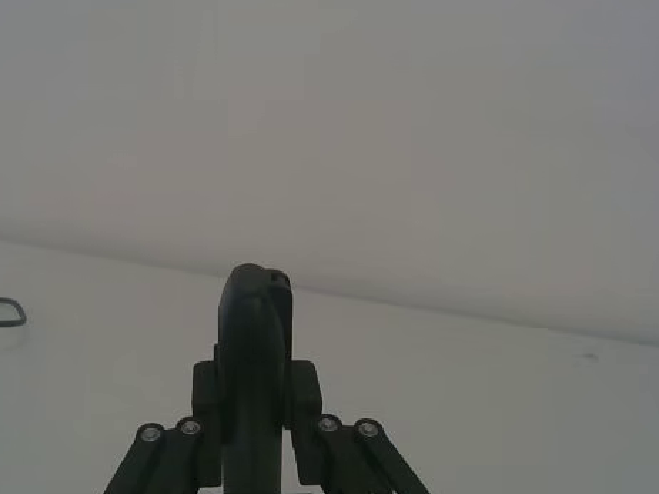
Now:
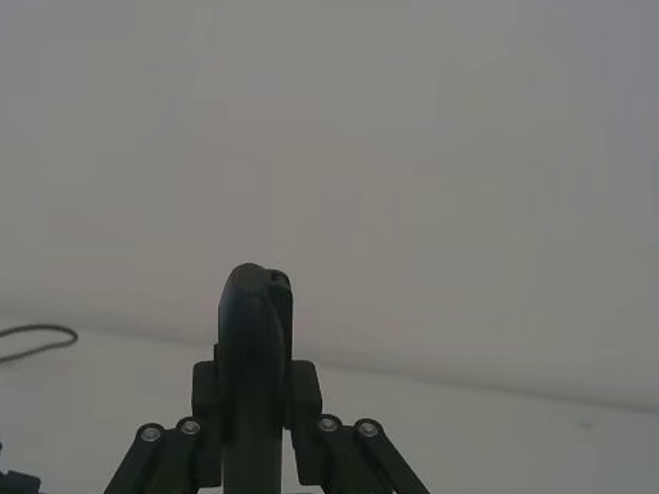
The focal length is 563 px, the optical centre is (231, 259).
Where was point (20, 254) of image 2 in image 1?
[1, 171]
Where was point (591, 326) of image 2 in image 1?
[596, 254]
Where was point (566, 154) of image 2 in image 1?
[589, 67]
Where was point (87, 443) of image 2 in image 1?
[70, 362]
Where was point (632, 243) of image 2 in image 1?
[649, 166]
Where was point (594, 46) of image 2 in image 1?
out of view
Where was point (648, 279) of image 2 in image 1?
out of view
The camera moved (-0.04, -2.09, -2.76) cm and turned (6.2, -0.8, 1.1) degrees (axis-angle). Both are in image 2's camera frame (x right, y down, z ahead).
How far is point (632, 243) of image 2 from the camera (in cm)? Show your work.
In image 1: (649, 166)
Lens distortion: too large to triangulate
Depth ~ 50.6 cm
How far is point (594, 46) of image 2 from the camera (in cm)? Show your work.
In image 1: out of view, so can't triangulate
Depth ~ 46.8 cm
